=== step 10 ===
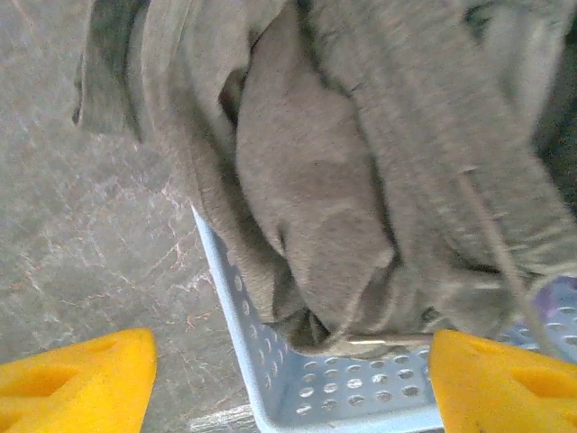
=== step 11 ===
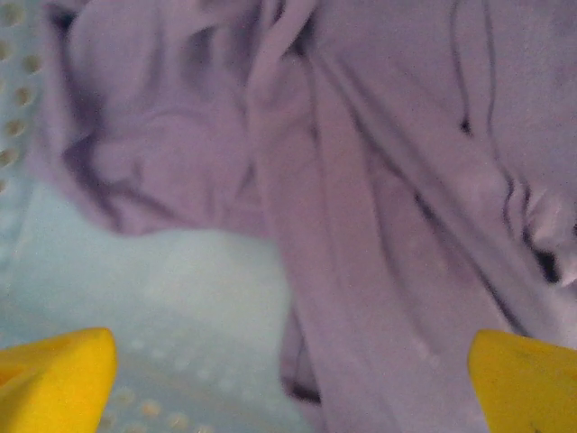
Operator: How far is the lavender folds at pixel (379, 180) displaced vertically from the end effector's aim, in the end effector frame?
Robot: 0.028 m up
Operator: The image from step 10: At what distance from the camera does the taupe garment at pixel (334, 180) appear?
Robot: 0.160 m
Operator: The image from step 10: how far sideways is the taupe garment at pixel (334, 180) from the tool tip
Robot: 0.019 m to the right
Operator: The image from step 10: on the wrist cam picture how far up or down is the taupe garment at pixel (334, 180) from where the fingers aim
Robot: 0.016 m up
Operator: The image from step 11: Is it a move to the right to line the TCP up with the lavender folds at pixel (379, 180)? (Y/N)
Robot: Y
